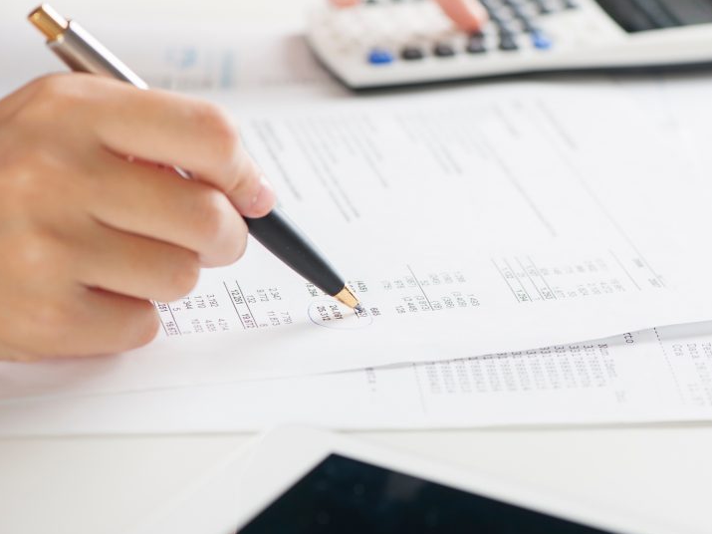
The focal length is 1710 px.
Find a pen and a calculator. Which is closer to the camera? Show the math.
Pen: pixel (262, 225), depth: about 45.5 cm
Calculator: pixel (540, 31), depth: about 64.9 cm
Comparison: 45.5 < 64.9
Answer: pen
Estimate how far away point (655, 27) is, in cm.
64.8
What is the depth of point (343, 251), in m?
0.49
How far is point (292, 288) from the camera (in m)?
0.47
